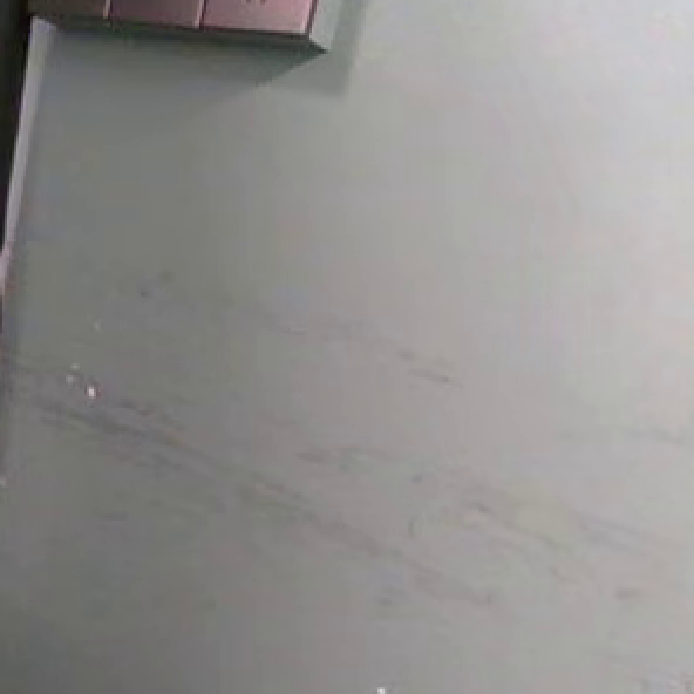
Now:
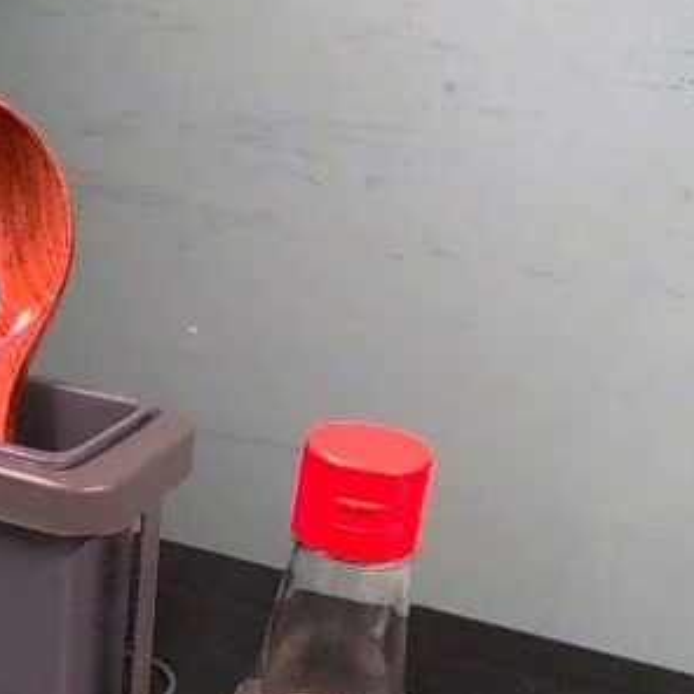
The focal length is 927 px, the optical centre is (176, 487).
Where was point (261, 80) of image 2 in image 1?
[515, 453]
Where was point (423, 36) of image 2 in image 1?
out of view
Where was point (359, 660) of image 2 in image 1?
out of view
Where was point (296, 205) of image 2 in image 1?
[531, 595]
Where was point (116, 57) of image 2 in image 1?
[354, 390]
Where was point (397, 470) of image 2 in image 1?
out of view
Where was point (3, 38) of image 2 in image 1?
[237, 344]
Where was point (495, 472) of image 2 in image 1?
out of view
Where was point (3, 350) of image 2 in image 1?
out of view
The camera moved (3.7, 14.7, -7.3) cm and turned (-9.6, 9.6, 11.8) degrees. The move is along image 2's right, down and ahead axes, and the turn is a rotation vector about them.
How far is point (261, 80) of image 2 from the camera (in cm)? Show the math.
Same point in image 1: (515, 453)
Lens distortion: small
Corrected for the turn = (515, 453) rotated by (9.6, -9.6, -11.8) degrees = (325, 249)
Shift in y = 249 − 80 = 169 px
Pixels from centre = 249 − 487 = -238 px
Depth = (focal length × move down − pixels from centre × move ahead) ÷ shift = (927 × 14.7 − (-238) × (-7.3)) ÷ 169 = (13626.9 − 1737.4) ÷ 169 = 11889.5 ÷ 169 = 70.4 cm
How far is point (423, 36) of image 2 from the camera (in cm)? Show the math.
Same point in image 1: out of view, so can't triangulate
Estimated depth ≈ 64.4 cm
